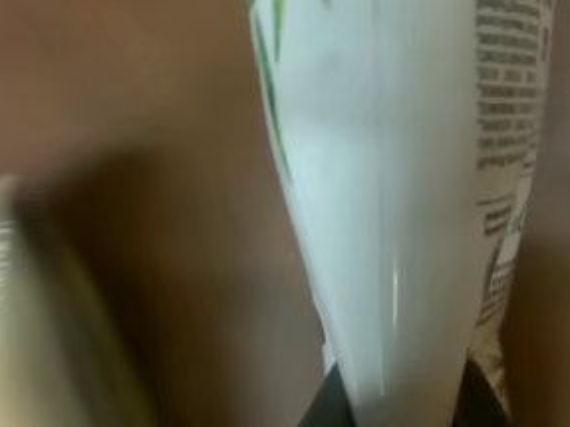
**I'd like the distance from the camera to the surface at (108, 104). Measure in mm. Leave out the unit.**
139

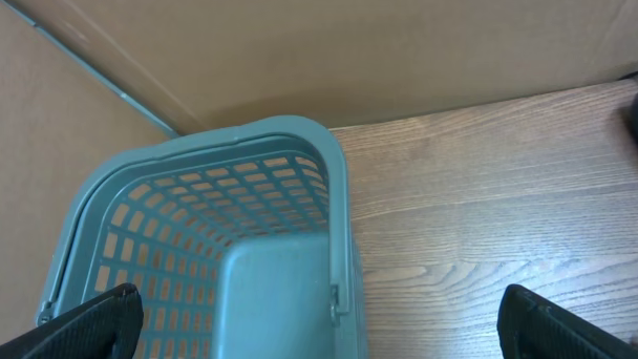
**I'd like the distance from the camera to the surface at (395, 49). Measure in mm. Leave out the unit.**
490

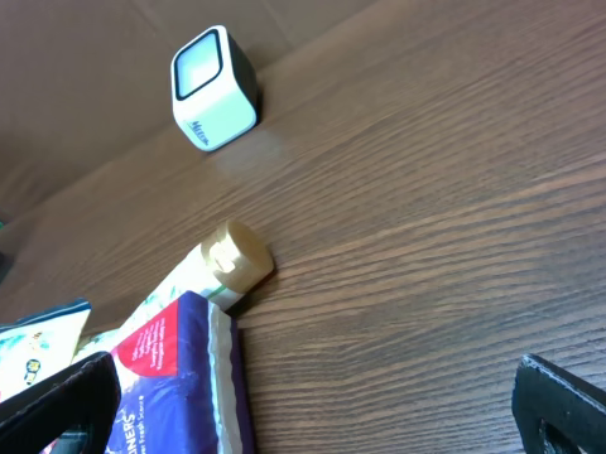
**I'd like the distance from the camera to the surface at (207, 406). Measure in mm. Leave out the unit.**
201

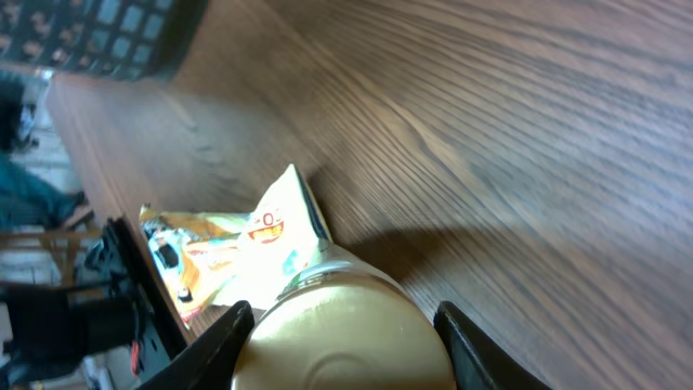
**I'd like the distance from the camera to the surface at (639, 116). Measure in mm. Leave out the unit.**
196

